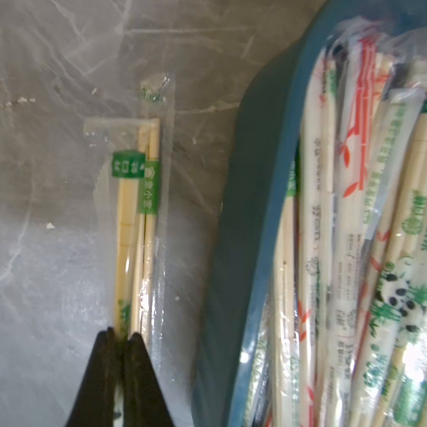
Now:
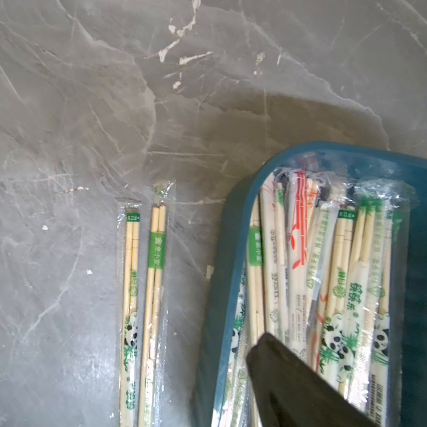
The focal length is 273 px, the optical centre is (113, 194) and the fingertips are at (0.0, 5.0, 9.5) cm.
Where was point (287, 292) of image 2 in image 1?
[334, 231]
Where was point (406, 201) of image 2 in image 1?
out of view
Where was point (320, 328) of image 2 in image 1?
[374, 277]
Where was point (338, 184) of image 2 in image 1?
out of view
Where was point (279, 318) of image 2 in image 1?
[320, 269]
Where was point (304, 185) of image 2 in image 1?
[371, 62]
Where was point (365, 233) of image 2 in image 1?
out of view
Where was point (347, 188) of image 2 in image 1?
out of view
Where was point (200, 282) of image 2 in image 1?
[211, 227]
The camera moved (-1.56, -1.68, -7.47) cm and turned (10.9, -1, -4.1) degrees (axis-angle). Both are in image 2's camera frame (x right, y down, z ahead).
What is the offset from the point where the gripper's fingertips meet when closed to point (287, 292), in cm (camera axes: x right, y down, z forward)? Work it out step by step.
Same point in image 1: (334, 231)
Lens distortion: small
With the camera's turn undone = (334, 231) rotated by (-10.9, 1, 4.1) degrees = (348, 304)
Shift in x = 348 - 287 = 61 px
Pixels from centre = 348 - 113 = 235 px
Depth = (focal length × move right - pixels from centre × move ahead) / shift = (273 × (-1.56) - 235 × (-7.47)) / 61 = (-425.88 - (-1755.45)) / 61 = 1329.57 / 61 = 21.8 cm
Right of the camera ≈ 13.9 cm
Down from the camera ≈ 7.3 cm
Offset = (right, down, depth) - fingertips = (13.9, 7.3, 21.8) - (0.0, 5.0, 9.5) = (13.9, 2.3, 12.3) cm
If I closed now, would that point be between the fingertips? no
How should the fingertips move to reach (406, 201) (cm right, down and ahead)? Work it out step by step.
Same point in image 1: out of view, so can't triangulate
Depth ≈ 19.2 cm
Right of the camera = (x - centre x) × depth / focal length = (406 - 113) × 19.2 / 273 = 20.6 cm
Down from the camera = (y - centre y) × depth / focal length = (201 - 194) × 19.2 / 273 = 0.5 cm
Offset = (right, down, depth) - fingertips = (20.6, 0.5, 19.2) - (0.0, 5.0, 9.5) = (20.6, -4.5, 9.7) cm
If I closed now, would that point be between the fingertips? no
